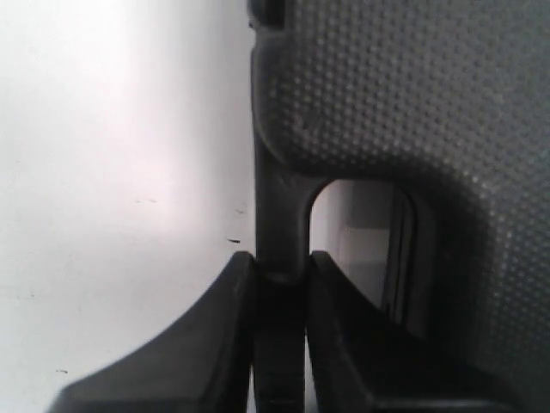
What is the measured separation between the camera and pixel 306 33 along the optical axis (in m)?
0.072

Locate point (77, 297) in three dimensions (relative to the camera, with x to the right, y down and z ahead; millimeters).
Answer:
(-69, 38, 150)

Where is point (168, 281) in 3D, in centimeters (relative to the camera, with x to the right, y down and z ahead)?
(-3.7, 3.2, 14.8)

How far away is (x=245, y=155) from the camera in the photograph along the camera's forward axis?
13.5 centimetres

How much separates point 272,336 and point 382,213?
0.055 m

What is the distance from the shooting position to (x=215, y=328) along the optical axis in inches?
3.03

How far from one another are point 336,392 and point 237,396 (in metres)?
0.021

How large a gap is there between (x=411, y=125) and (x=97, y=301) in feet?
0.413

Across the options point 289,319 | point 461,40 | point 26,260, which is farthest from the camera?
point 26,260

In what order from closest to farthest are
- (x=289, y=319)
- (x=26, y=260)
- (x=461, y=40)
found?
(x=461, y=40), (x=289, y=319), (x=26, y=260)

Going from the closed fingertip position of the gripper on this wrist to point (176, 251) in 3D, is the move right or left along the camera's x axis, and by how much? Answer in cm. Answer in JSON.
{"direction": "left", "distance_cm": 3.5}

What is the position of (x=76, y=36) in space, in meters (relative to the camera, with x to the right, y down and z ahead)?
(-0.059, -0.045, 0.127)

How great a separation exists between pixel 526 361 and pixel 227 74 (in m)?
0.105

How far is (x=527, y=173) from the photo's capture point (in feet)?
0.253

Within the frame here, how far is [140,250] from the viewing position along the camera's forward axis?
0.145m

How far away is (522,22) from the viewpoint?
69 millimetres

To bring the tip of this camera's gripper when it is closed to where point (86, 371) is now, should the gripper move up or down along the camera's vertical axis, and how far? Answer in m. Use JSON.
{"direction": "down", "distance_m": 0.034}

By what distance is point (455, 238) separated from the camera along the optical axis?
3.32 inches

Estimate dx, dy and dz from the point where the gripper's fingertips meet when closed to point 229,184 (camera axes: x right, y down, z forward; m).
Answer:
(-0.016, -0.035, 0.018)

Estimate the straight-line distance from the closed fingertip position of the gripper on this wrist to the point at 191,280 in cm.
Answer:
4.1

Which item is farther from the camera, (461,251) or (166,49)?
(166,49)

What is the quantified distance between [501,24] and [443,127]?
0.018 meters

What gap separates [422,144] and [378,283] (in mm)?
82

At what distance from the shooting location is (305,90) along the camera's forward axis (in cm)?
7.4

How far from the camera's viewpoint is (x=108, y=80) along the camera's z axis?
130 mm

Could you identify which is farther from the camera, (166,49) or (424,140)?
(166,49)

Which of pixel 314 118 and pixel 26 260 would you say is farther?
pixel 26 260
